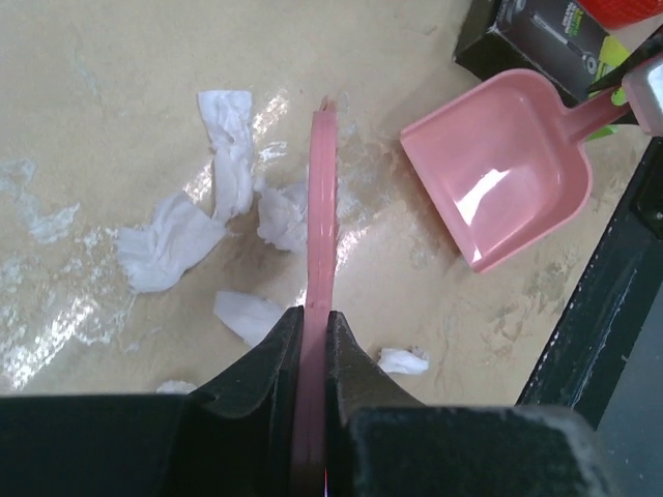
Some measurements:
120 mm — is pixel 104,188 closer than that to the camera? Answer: No.
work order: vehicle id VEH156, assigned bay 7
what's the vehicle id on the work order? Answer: VEH156
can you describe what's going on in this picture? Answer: a dark gripper is reaching in from the bottom over a shiny tabletop with some crumpled white tissues scattered on it. a scoop-shaped dustpan is being held on the right, and there's a dark box in the top corner.
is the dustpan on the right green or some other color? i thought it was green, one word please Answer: pink
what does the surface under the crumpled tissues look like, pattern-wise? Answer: beige with pale, blotchy marbling
